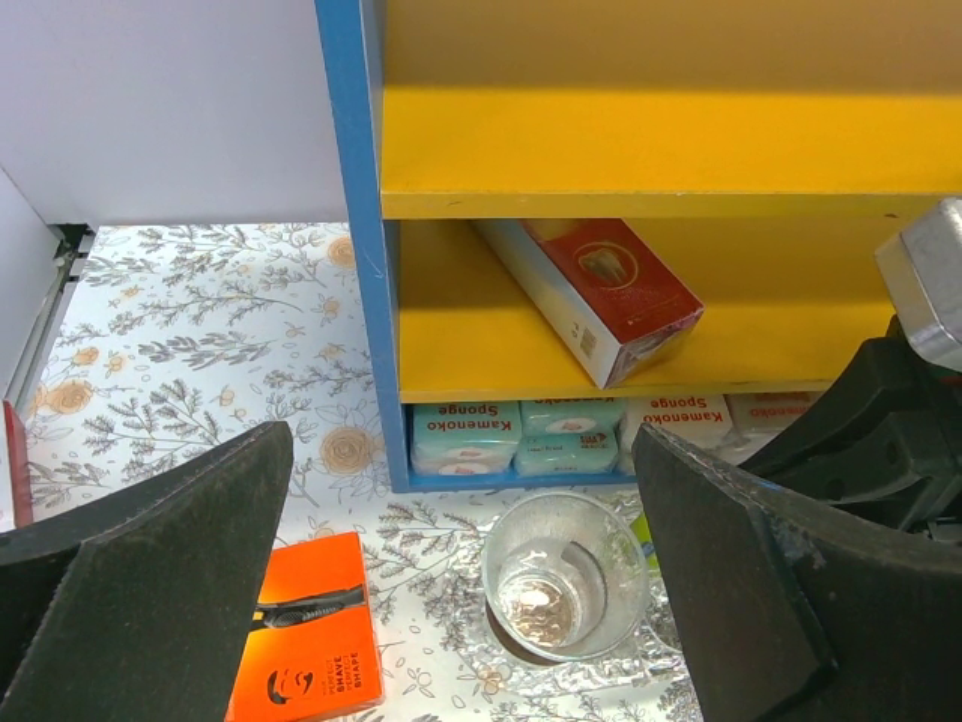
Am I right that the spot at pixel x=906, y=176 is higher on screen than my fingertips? Yes.
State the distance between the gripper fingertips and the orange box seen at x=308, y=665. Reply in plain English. Right now, the orange box seen at x=308, y=665 is 263 millimetres from the gripper tips.
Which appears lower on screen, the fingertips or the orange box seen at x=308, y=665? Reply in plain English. The orange box seen at x=308, y=665 is lower in the picture.
